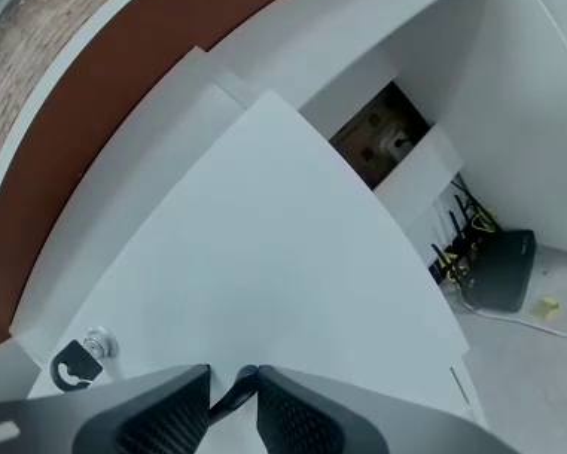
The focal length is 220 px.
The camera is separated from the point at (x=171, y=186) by 5.0 inches.
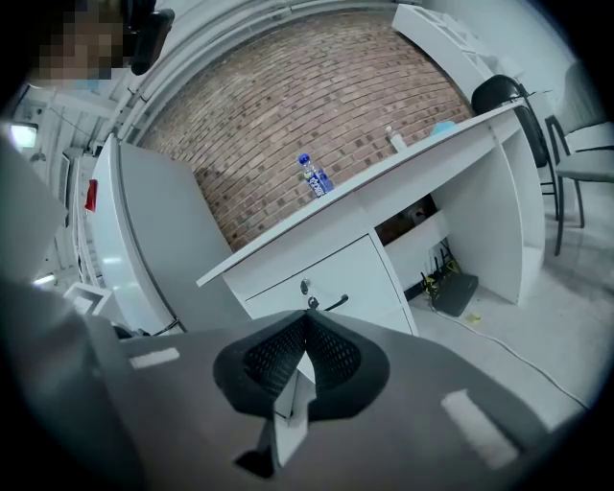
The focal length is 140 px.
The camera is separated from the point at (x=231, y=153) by 30.4 inches.
